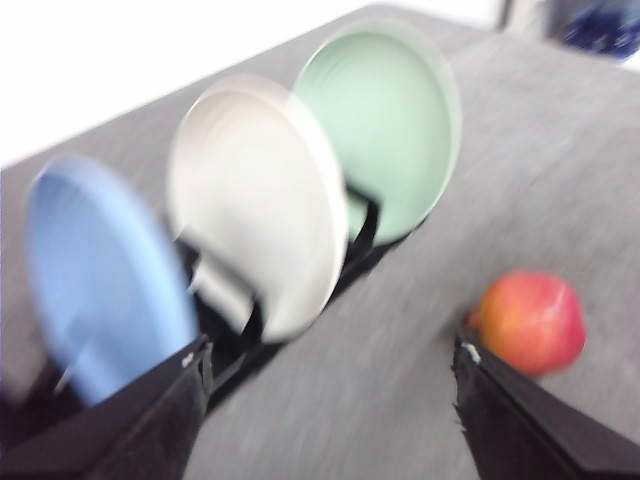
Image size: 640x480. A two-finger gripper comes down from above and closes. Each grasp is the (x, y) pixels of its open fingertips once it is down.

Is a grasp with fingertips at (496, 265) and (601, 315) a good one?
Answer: No

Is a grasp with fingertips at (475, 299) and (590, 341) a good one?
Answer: Yes

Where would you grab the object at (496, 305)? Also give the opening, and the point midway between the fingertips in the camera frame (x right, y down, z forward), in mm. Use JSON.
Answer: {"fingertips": [[476, 297], [587, 351]], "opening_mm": 90, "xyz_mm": [159, 68, 369]}

